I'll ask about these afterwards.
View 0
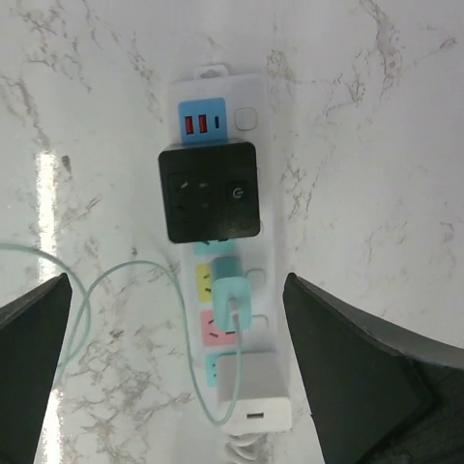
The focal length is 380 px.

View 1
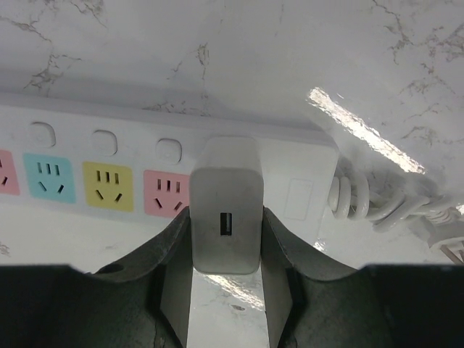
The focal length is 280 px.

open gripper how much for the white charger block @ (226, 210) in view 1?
About 0.031 m, judging by the image.

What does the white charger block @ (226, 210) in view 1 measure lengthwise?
I'd say 0.072 m.

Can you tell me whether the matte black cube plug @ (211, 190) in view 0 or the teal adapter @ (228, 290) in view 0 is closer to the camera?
The matte black cube plug, by the look of it.

